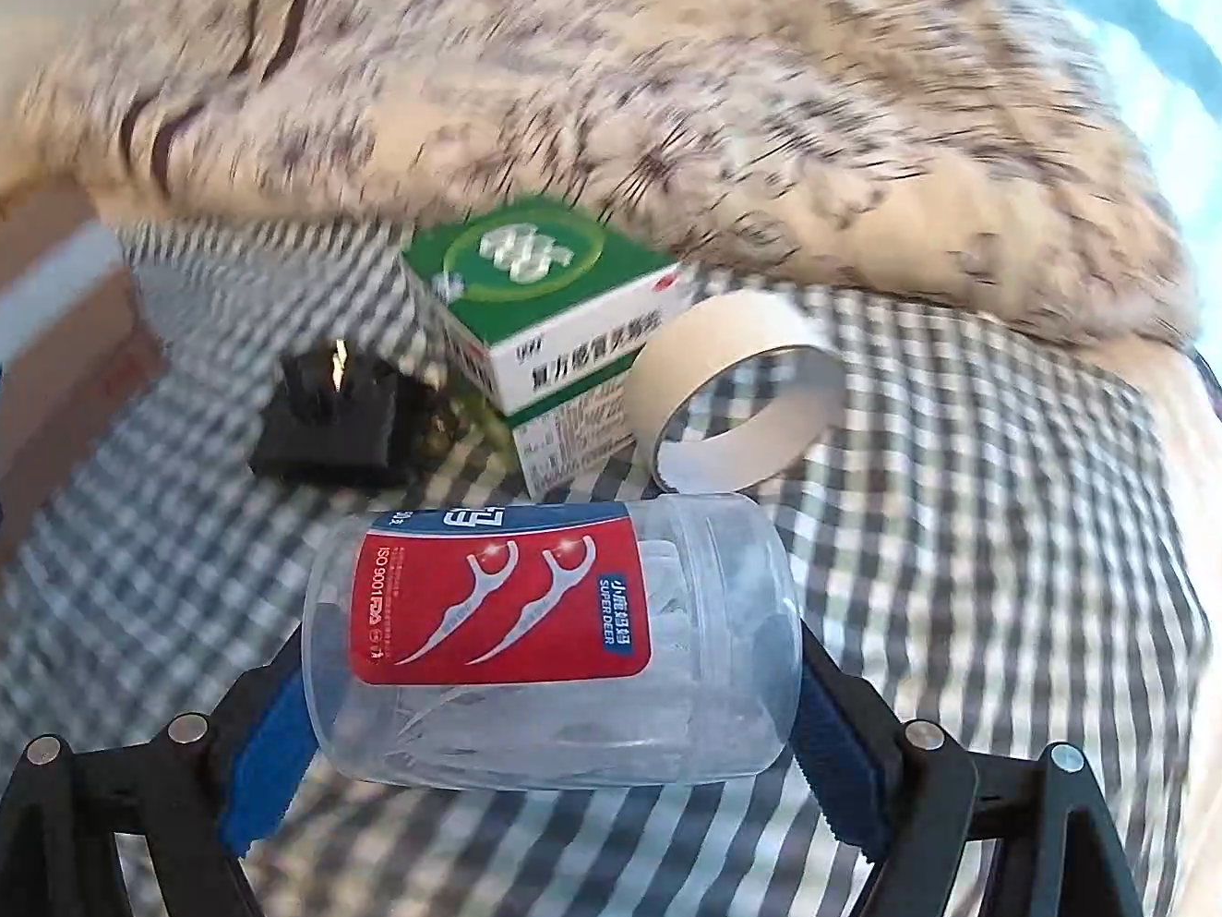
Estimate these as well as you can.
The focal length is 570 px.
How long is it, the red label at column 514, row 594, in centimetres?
5.0 cm
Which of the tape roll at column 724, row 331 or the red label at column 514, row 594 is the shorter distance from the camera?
the red label
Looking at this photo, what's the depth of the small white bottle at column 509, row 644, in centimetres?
9.0 cm
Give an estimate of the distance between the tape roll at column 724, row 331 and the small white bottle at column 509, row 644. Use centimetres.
12.6 cm
